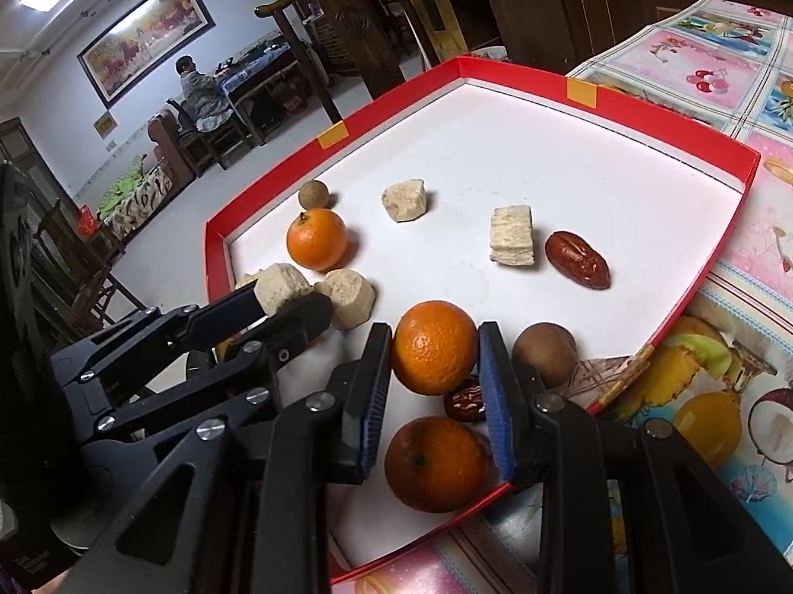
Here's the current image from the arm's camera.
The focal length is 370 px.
1. I'm wondering whether the white chunk at (403, 201) is less wide than 0.012m. (yes/no)
no
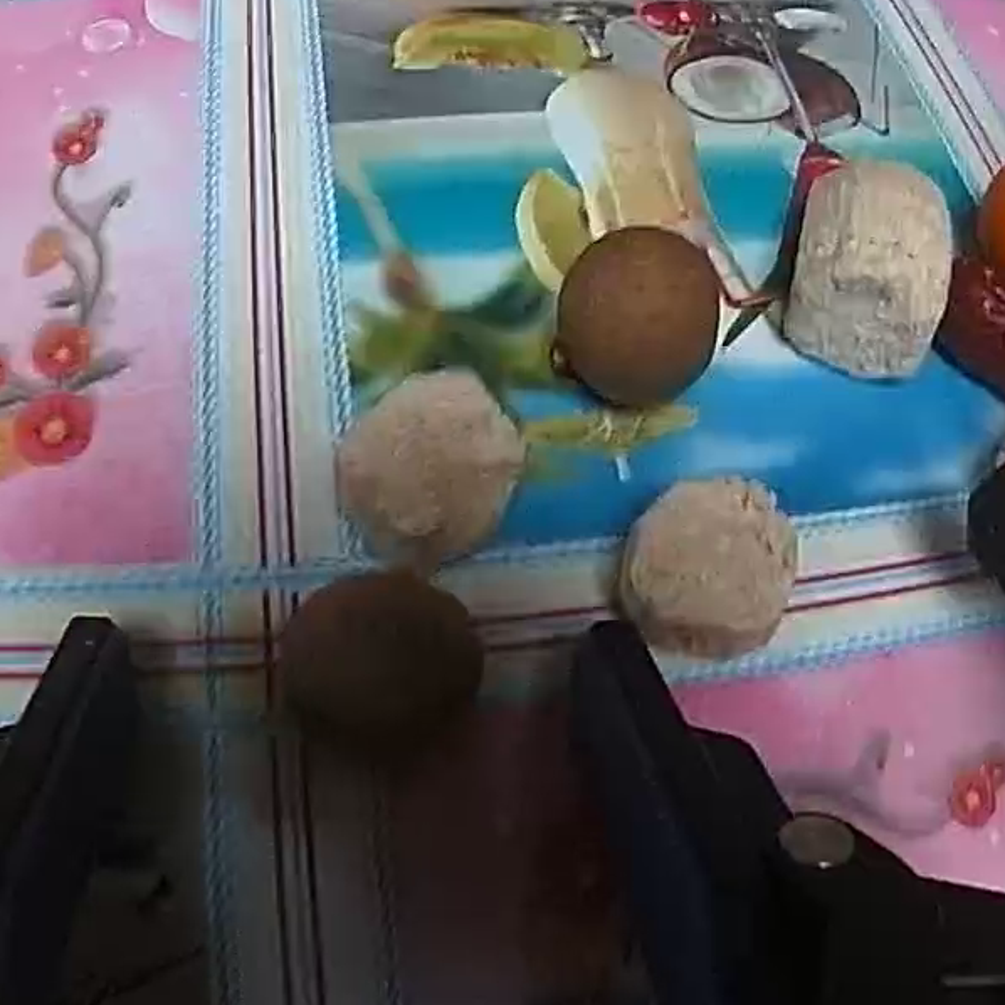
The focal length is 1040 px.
2. I'm wondering whether the brown round fruit at (639, 301) is less wide than 0.04m. (yes/no)
yes
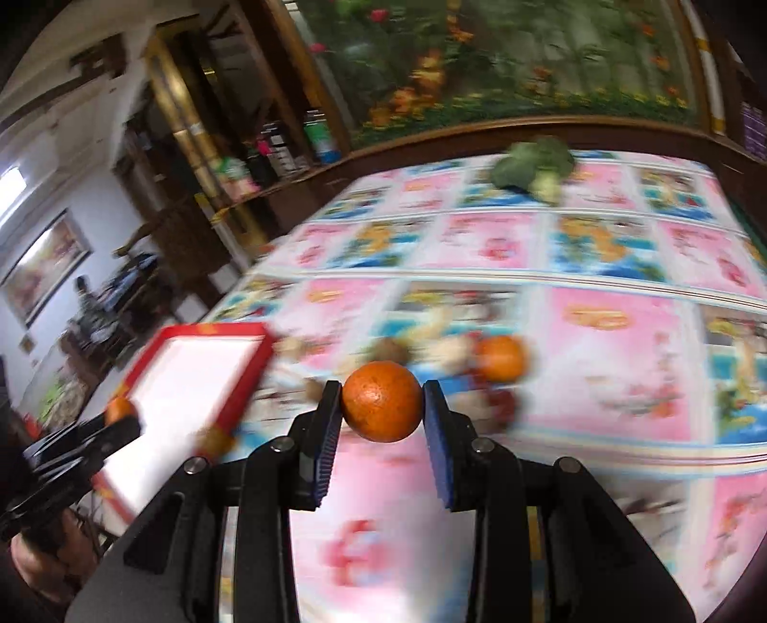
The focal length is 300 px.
3. I'm wondering whether the orange at (382, 397) is less wide than 0.01m. (yes/no)
no
